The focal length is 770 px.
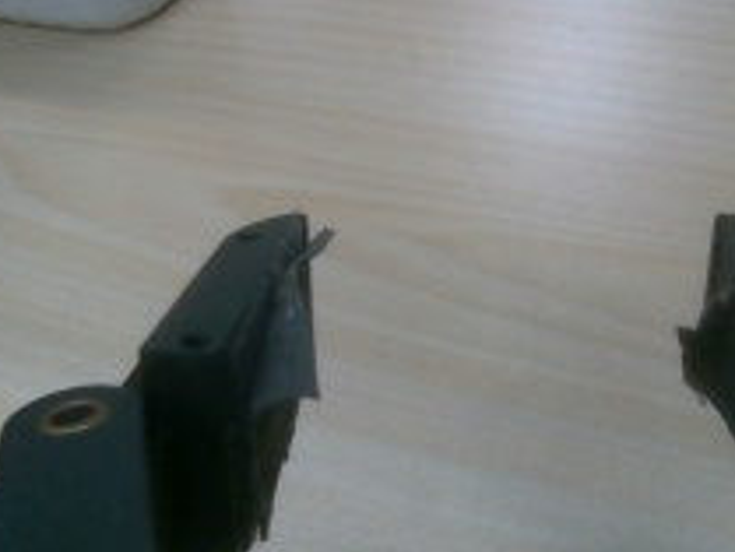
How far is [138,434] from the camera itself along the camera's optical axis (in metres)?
0.066

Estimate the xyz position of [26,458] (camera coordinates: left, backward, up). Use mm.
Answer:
(27, -64, -14)

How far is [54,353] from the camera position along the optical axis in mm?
172

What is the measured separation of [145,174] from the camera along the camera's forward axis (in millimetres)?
205

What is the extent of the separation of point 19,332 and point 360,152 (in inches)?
3.54

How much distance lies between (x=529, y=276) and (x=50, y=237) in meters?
0.117

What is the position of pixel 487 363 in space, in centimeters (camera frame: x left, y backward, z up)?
(-2.5, -15.6, -1.8)

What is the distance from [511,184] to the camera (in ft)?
0.613

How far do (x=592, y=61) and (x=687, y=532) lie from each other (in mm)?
136

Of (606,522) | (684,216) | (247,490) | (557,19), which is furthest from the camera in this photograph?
(557,19)

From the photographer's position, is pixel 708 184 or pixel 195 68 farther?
pixel 195 68

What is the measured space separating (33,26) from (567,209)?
19.0cm

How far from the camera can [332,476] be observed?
5.75 inches

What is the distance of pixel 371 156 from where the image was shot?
199 mm

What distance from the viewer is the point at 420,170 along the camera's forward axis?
0.194m

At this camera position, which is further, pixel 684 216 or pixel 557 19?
pixel 557 19

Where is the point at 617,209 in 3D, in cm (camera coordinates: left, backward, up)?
(-6.0, -17.7, 1.6)

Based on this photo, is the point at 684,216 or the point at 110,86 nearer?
the point at 684,216

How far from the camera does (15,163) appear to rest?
214 mm

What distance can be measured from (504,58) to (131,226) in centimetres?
11.4

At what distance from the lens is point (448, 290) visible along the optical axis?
0.554ft

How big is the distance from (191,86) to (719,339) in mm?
179

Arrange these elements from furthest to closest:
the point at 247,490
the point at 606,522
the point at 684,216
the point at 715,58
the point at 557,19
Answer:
the point at 557,19 > the point at 715,58 > the point at 684,216 > the point at 606,522 > the point at 247,490
